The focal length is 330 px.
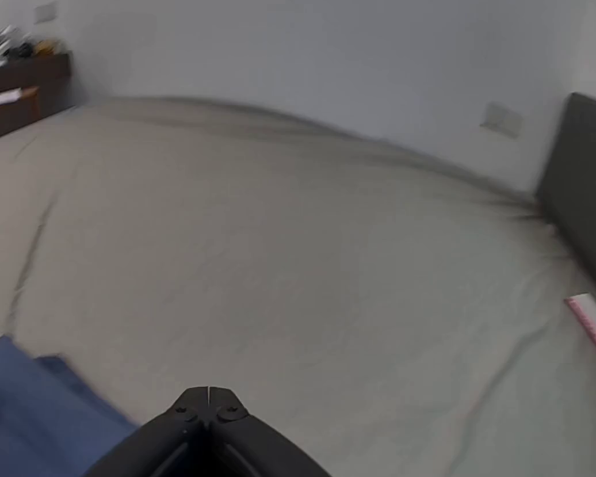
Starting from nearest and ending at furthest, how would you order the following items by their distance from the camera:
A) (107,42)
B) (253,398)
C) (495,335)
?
(253,398)
(495,335)
(107,42)

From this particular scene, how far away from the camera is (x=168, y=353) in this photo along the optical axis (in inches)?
13.32

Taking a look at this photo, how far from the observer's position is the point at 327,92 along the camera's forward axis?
121.9cm

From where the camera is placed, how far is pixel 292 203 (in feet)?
2.26

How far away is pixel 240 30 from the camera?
112.7cm

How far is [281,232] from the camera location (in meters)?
0.59

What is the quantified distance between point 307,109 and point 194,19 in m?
0.60

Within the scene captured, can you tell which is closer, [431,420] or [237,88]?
[431,420]

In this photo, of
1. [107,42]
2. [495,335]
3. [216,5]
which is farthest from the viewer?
[107,42]

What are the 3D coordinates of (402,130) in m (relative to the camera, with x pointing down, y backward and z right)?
(-0.423, -1.242, 0.434)

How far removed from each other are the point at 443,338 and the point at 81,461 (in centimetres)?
48.5

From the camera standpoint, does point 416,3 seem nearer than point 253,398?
No

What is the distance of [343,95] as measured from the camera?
1.21 meters

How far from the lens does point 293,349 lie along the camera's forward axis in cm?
38.8

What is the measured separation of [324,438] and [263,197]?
19.48 inches

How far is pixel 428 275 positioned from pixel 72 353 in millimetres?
577

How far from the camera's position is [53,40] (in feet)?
3.86

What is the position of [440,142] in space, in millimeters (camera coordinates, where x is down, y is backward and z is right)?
(-379, -1232, 589)

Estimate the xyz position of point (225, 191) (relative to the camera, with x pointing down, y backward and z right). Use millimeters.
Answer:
(-100, -677, -152)

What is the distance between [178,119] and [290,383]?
3.310 feet

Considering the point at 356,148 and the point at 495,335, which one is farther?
the point at 356,148

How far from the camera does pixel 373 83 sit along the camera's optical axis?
3.836 feet

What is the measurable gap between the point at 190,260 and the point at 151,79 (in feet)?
3.96
